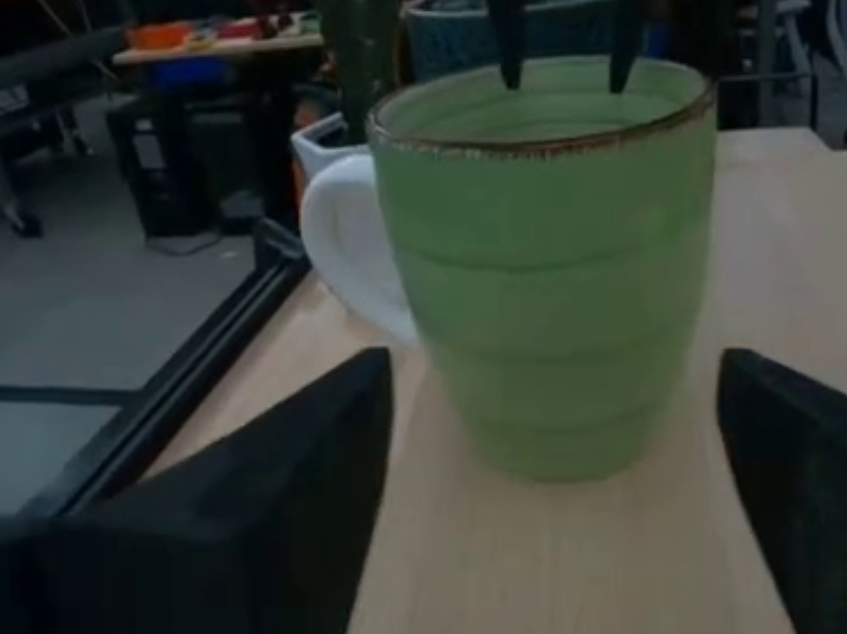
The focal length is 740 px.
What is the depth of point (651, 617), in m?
0.168
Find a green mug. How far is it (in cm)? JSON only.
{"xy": [544, 266], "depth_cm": 16.5}
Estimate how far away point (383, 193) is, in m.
0.182
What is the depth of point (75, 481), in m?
0.430
